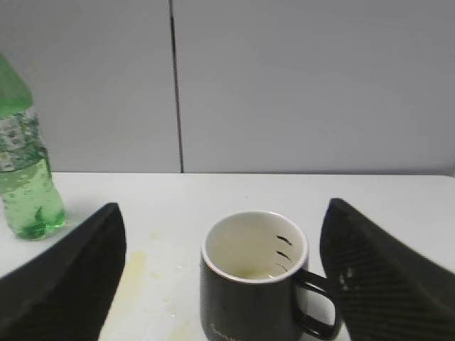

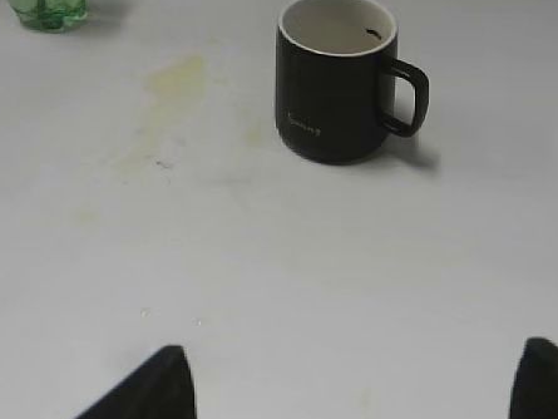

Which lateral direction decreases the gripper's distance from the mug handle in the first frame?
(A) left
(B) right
B

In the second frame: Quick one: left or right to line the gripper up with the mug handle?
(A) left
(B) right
B

